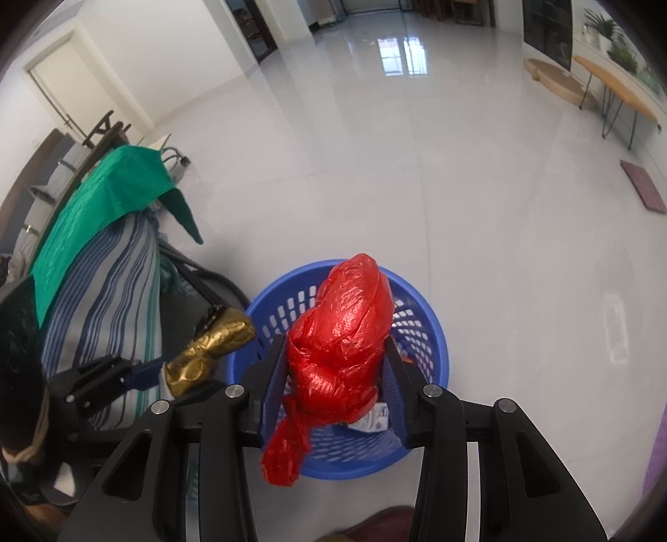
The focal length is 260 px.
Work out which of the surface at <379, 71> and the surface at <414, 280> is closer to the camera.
the surface at <414, 280>
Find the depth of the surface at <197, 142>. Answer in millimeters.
1315 mm
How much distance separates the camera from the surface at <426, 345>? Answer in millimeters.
294 mm
